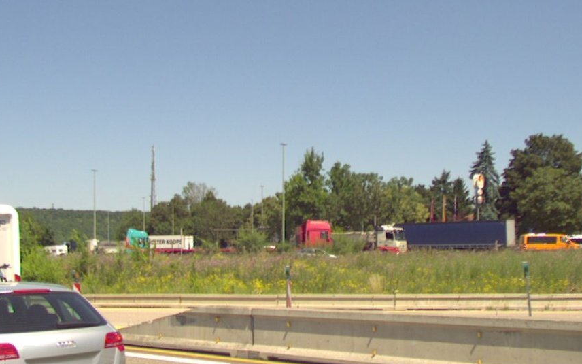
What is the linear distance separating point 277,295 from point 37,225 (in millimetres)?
12826

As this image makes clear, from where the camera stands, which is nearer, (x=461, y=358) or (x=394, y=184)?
(x=461, y=358)

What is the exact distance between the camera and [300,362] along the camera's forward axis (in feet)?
33.3

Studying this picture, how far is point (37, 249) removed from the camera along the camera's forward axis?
12.8m

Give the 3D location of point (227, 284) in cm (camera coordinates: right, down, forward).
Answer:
(-243, 378, 2555)

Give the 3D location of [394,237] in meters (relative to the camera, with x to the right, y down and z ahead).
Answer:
(10.18, 5.46, 68.24)

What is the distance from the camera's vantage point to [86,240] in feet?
108

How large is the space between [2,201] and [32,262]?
4.18ft

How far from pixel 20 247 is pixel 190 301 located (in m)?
12.4

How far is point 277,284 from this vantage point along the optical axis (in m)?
26.8

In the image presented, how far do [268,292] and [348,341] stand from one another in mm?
16345

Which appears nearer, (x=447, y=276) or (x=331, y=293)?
(x=331, y=293)

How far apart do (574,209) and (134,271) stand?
59.1 metres

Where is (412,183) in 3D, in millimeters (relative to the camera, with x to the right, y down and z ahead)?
(12748, 258, 73503)

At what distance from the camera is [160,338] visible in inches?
193

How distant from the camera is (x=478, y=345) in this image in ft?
27.3

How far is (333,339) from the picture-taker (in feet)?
31.6

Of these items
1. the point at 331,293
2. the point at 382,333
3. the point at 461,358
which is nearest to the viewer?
the point at 461,358

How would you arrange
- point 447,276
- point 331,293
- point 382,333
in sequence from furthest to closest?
point 447,276
point 331,293
point 382,333

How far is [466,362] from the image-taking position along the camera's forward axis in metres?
8.43

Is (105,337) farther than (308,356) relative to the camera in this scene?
No

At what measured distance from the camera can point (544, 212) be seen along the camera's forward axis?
7559 centimetres

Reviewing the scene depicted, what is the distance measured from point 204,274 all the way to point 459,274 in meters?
10.7
